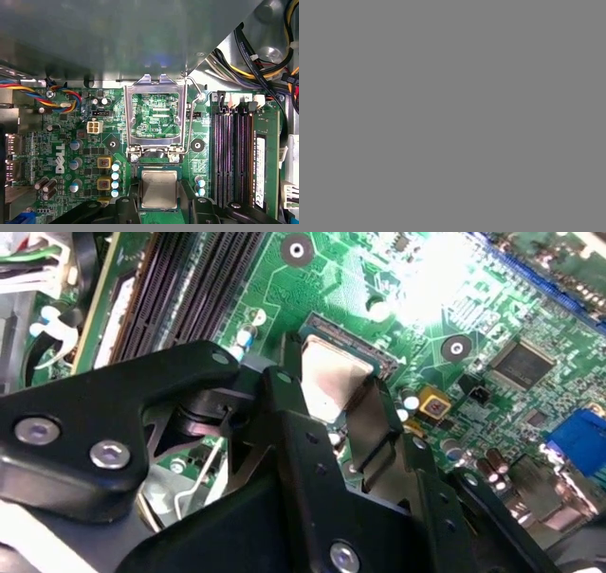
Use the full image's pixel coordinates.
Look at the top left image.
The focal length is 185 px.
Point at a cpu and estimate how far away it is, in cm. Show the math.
Location: (159, 188)
Edge pixels: (159, 171), (159, 208)
Span in the image = 208 - 171 = 37 px
True span ≈ 3.2 cm
Depth = focal length × true span / span in the image = 185 × 3.2 / 37 = 16.0 cm
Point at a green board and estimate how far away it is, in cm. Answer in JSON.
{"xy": [70, 154], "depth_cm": 16.3}
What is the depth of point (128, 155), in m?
0.162
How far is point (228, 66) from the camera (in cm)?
15.0
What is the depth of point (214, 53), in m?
0.150
